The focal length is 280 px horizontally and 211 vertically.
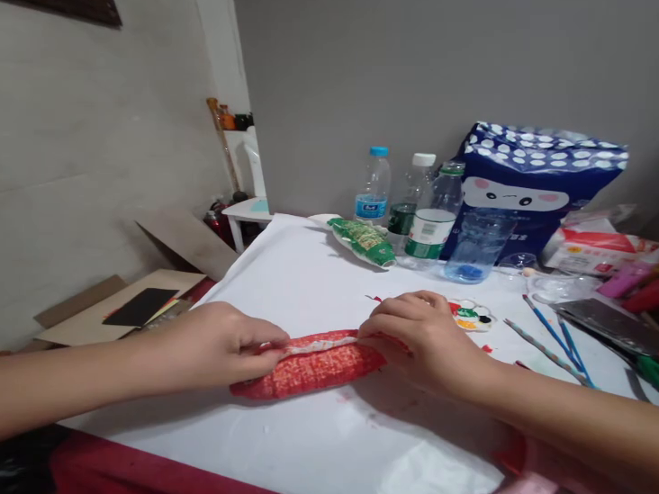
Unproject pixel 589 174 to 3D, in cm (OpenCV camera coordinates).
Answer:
(35.9, -12.9, 40.3)

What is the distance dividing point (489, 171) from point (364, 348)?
0.39m

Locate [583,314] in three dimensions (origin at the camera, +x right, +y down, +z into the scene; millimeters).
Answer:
(377, 133, 395)

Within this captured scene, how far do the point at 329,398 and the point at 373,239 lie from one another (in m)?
0.34

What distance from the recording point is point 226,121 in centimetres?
210.7

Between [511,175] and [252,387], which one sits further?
[511,175]

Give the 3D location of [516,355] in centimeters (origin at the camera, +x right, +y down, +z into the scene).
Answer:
(22.7, 17.6, 31.6)

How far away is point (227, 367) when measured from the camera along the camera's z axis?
180 mm

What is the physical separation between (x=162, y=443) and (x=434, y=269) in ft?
1.57

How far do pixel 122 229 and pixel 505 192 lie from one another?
175.0 centimetres

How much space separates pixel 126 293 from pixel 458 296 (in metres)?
1.63

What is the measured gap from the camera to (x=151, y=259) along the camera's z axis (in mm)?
1613

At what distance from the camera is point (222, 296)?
437 mm

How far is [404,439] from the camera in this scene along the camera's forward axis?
0.717 ft

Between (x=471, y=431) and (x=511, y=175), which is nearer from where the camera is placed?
(x=471, y=431)

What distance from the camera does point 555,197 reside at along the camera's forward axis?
1.414 feet

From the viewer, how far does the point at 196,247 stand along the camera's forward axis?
1.82 m

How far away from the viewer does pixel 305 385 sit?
0.24 metres

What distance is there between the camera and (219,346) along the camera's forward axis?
6.92 inches

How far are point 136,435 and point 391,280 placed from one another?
1.320ft

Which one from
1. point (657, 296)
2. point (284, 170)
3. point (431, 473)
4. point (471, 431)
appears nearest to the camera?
point (431, 473)

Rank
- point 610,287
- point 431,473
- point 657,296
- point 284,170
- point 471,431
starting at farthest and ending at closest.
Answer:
point 284,170
point 610,287
point 657,296
point 471,431
point 431,473

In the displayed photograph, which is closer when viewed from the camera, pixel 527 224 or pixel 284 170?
pixel 527 224
